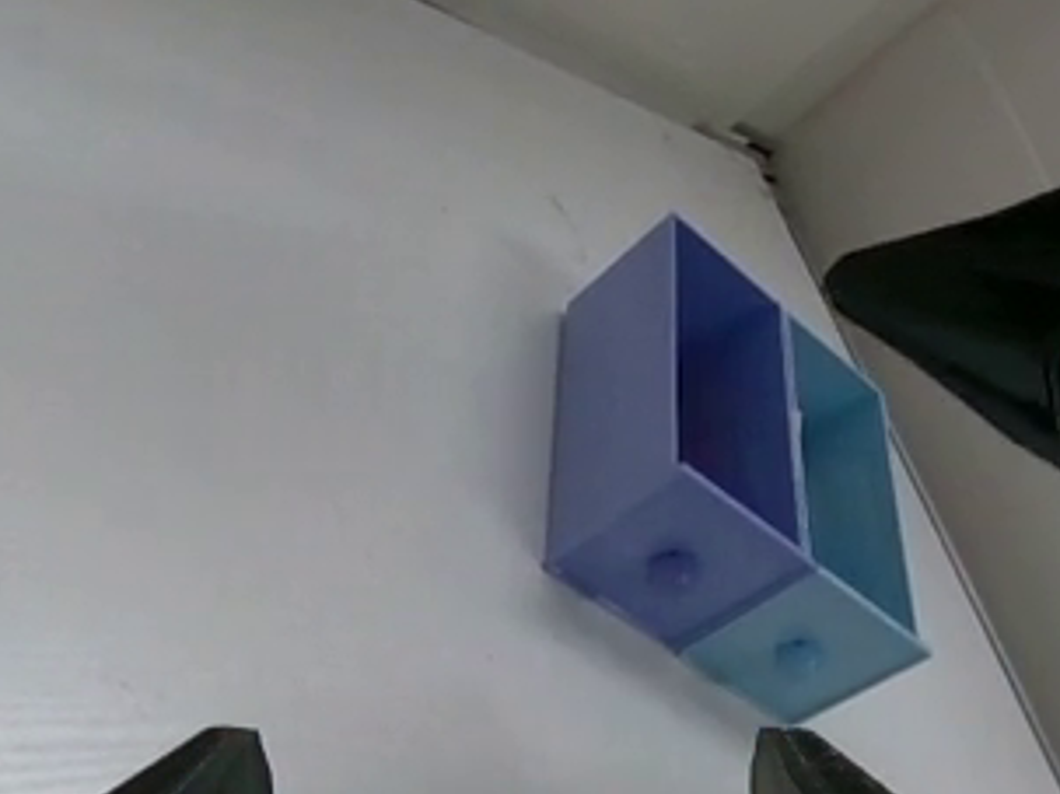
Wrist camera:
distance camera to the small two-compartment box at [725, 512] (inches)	20
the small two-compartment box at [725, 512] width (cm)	20
